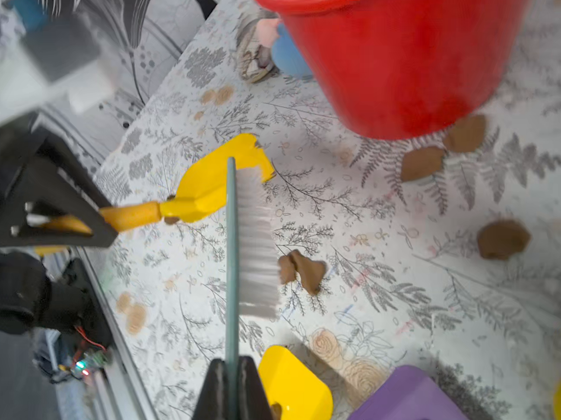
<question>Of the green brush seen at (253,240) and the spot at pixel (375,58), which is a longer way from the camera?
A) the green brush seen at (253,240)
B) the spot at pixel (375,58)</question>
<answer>B</answer>
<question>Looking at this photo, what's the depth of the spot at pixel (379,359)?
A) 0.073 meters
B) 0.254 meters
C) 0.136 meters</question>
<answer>B</answer>
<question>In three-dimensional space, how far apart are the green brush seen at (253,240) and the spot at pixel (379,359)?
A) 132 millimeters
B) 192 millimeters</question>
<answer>B</answer>
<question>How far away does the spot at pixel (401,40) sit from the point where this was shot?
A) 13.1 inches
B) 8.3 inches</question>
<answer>B</answer>
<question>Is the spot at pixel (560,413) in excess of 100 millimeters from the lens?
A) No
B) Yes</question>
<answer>B</answer>
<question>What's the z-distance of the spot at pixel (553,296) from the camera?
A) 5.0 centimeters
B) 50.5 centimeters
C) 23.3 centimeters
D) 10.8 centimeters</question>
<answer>C</answer>
